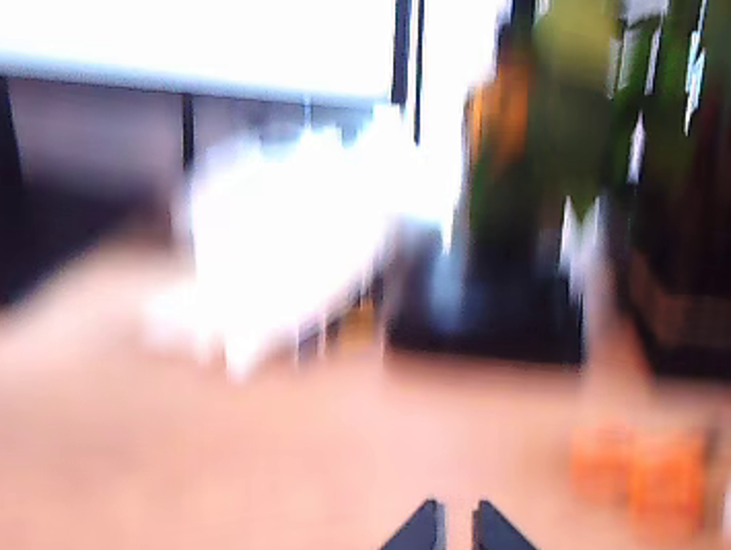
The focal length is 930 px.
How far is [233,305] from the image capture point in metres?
0.453

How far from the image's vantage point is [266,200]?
478 millimetres

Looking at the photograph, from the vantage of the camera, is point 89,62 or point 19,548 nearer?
point 19,548

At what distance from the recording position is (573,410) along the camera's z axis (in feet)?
1.298

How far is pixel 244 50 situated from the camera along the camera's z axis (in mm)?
422

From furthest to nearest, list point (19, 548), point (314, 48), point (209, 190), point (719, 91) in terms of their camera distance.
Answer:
point (209, 190) → point (314, 48) → point (719, 91) → point (19, 548)

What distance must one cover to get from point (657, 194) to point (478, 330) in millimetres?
103

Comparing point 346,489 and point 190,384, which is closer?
point 346,489

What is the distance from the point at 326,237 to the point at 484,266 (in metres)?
0.082

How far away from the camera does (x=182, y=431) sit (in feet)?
1.263

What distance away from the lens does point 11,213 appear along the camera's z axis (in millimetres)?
567

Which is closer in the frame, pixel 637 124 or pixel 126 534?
pixel 126 534

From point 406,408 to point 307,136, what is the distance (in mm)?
137

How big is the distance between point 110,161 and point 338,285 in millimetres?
253

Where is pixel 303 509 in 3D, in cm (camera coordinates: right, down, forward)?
(-2.3, 8.6, 34.0)

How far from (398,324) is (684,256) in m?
0.139

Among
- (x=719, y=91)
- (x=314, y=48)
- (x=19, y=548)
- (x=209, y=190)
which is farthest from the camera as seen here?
(x=209, y=190)

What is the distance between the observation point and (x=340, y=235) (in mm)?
455

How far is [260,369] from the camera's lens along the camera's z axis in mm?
428

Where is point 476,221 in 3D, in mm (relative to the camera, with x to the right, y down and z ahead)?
(60, -29, 502)

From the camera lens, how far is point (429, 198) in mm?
536

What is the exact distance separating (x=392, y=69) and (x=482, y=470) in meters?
0.176

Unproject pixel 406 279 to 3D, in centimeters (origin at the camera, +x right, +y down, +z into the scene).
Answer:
(2.0, 0.2, 46.4)
